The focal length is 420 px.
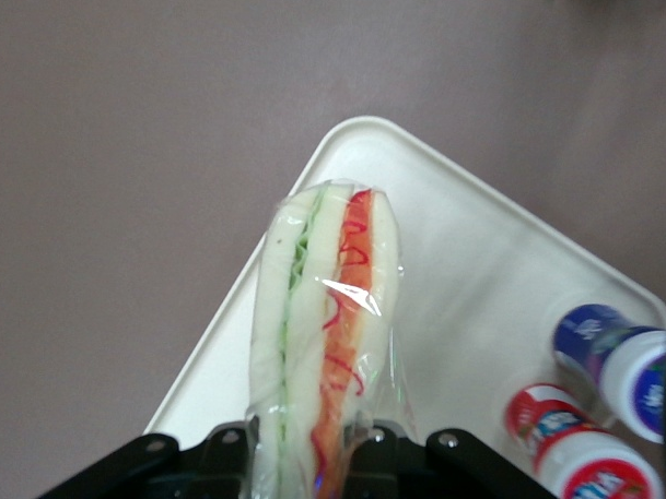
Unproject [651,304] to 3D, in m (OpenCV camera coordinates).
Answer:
(0.211, 0.036, 0.272)

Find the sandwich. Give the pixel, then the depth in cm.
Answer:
(327, 343), 13.1 cm

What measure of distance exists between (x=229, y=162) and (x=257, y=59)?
0.227 ft

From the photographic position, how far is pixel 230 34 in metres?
0.276

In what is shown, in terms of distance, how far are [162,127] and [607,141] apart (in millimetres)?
292

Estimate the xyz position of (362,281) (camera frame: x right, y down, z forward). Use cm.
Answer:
(1.0, 1.1, 14.6)

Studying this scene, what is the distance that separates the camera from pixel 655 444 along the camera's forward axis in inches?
11.14

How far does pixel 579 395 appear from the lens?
10.97 inches

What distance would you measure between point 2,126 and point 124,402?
0.701 feet

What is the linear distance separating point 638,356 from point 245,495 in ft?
0.645

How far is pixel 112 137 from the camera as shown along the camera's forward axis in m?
0.290

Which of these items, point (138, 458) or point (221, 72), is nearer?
point (138, 458)

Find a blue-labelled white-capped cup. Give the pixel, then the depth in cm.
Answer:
(616, 364), 20.9 cm

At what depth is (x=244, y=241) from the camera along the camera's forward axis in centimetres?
29.1

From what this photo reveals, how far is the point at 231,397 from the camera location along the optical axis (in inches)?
11.94

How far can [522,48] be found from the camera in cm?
26.2

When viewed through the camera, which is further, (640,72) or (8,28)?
(8,28)

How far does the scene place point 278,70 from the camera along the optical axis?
0.905 feet

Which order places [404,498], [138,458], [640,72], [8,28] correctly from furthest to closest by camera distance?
1. [8,28]
2. [640,72]
3. [138,458]
4. [404,498]
